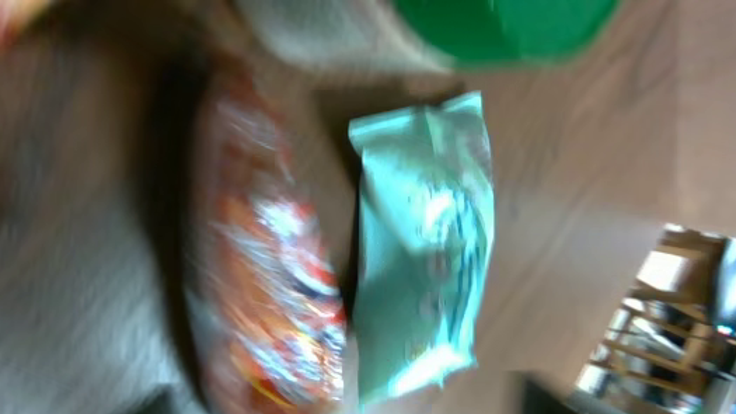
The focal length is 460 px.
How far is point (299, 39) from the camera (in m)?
0.124
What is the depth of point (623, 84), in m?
0.310
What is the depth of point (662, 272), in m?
1.624
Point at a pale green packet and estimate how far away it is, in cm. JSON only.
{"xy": [421, 145], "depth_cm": 16.6}
